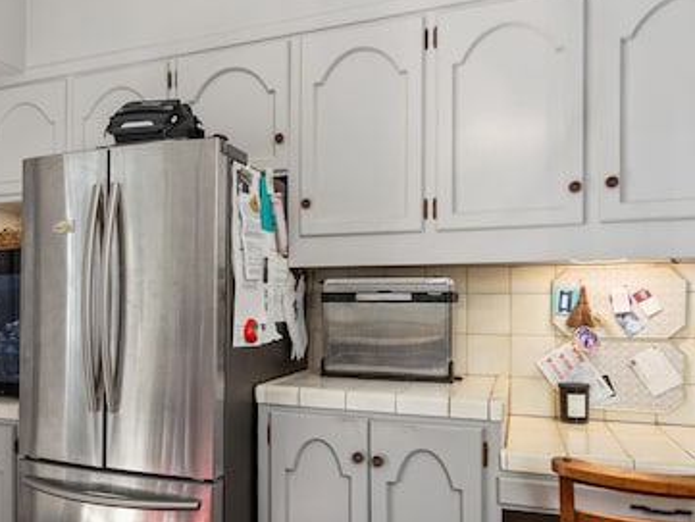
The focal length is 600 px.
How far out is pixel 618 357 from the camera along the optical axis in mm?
2265

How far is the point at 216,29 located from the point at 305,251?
948 mm

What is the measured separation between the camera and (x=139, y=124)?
2005mm

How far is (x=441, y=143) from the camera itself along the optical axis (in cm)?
211

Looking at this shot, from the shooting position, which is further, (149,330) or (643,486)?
(149,330)

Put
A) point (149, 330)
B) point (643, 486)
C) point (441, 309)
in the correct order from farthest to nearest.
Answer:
1. point (441, 309)
2. point (149, 330)
3. point (643, 486)

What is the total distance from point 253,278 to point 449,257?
663 mm

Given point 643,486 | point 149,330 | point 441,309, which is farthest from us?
point 441,309

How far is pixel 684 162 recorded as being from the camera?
6.34 ft

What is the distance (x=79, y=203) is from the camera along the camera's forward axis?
188 centimetres

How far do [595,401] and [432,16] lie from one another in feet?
4.81

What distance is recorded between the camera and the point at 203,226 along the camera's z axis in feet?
5.80

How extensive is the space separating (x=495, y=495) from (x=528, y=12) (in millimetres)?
1501

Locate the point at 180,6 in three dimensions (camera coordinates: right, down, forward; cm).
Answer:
(-68, -102, 242)

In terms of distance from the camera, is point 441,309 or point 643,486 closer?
point 643,486

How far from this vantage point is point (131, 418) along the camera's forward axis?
5.81 ft

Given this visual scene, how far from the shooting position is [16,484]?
2.16m

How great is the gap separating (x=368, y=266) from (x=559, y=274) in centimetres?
69

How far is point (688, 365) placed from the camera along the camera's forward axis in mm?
2224

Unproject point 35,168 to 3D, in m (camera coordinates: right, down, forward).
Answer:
(-1.07, -0.32, 1.96)

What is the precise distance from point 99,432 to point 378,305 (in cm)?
106

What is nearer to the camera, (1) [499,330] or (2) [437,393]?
(2) [437,393]

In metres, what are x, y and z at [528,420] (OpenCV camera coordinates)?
(0.64, 0.58, 2.24)
